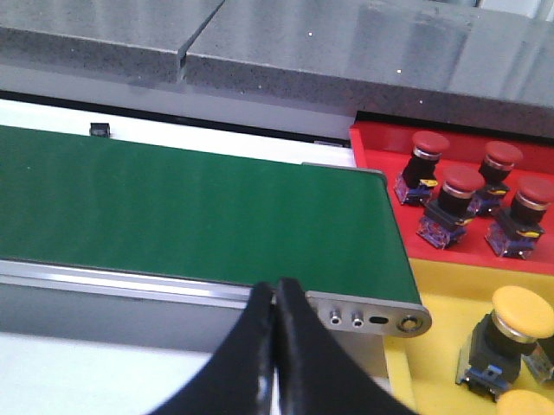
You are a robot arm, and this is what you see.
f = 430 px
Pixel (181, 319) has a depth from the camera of 0.278 m.
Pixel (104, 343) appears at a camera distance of 0.296 m.
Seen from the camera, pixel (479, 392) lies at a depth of 0.294 m.
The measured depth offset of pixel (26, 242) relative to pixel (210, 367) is 0.193 m.
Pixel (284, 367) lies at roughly 0.085 m from the camera.
